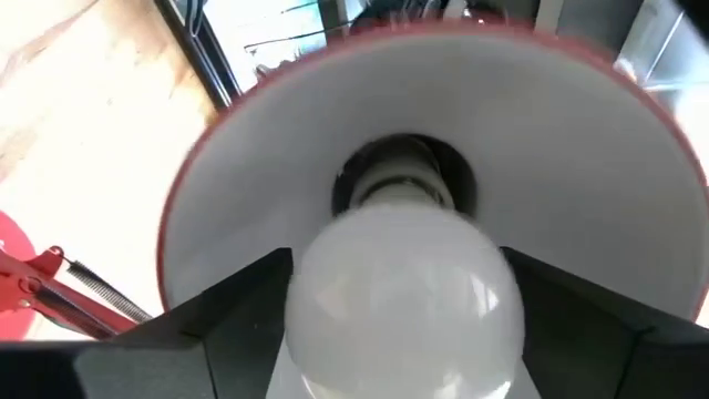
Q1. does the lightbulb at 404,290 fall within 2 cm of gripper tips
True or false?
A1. False.

